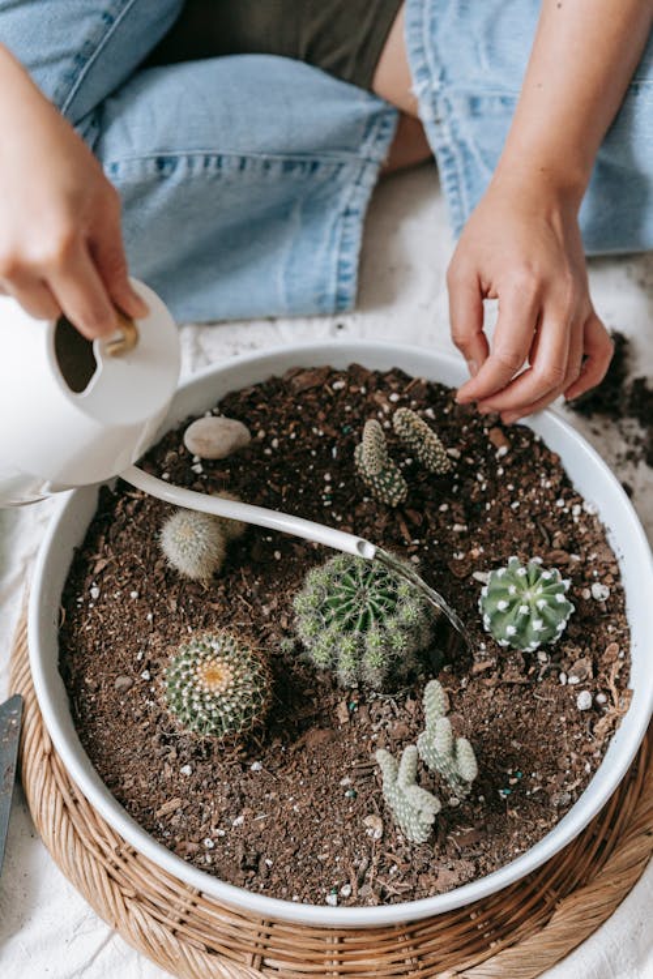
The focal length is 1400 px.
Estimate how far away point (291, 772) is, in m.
0.796
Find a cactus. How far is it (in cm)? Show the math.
Position in the image: (362, 621)
Endpoints: (304, 585), (418, 659)
Apparent size = √((418 − 304)² + (659 − 585)²) = 136 px
Actual size ≈ 7.6 cm
Distance = focal length × actual size ÷ apparent size = 1400 × 7.6 ÷ 136 = 78.2 cm
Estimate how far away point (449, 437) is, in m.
0.877
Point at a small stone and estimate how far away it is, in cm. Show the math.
Position in the image: (216, 437)
Endpoints: (184, 440), (250, 434)
Apparent size = √((250 − 184)² + (440 − 434)²) = 66 px
Actual size ≈ 4.0 cm
Distance = focal length × actual size ÷ apparent size = 1400 × 4.0 ÷ 66 = 84.8 cm
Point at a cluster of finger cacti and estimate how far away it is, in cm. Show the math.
Position in the image: (436, 760)
Endpoints: (406, 838), (440, 685)
Apparent size = √((440 − 406)² + (838 − 685)²) = 157 px
Actual size ≈ 8.3 cm
Distance = focal length × actual size ÷ apparent size = 1400 × 8.3 ÷ 157 = 74.0 cm
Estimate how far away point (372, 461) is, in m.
0.826
